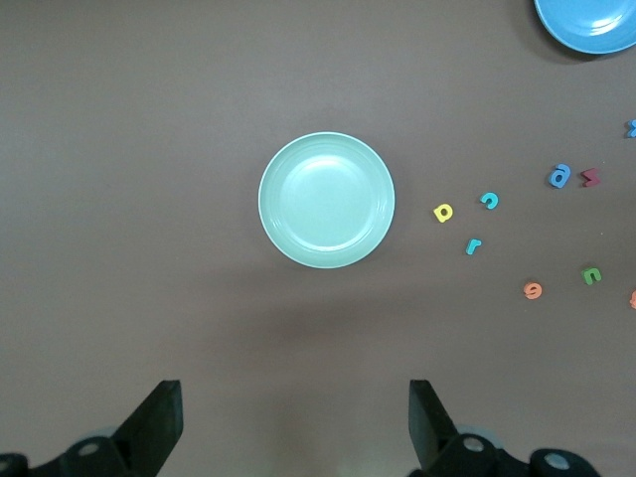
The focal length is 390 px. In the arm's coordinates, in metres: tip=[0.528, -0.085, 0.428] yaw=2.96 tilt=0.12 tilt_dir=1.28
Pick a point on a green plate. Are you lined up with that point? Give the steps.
Green plate: at (325, 191)
Going straight down, the gripper lands at: (317, 225)
Offset right in the picture ~ 0.012 m
Offset up in the picture ~ 0.050 m
Picture right, in the arm's axes = (cos(yaw), sin(yaw)) = (cos(2.96), sin(2.96)) = (-0.984, 0.181)
Picture up, in the arm's axes = (-sin(yaw), cos(yaw)) = (-0.181, -0.984)
Move = offset right * picture right + offset up * picture up = 0.012 * (-0.984, 0.181) + 0.050 * (-0.181, -0.984) = (-0.021, -0.047) m
Target = tip + move = (0.528, -0.085) + (-0.021, -0.047) = (0.507, -0.132) m
Length of the move = sqrt((-0.021)**2 + (-0.047)**2) = 0.051 m
Lined up (within 0.02 m)? 0.051 >= 0.02, so no
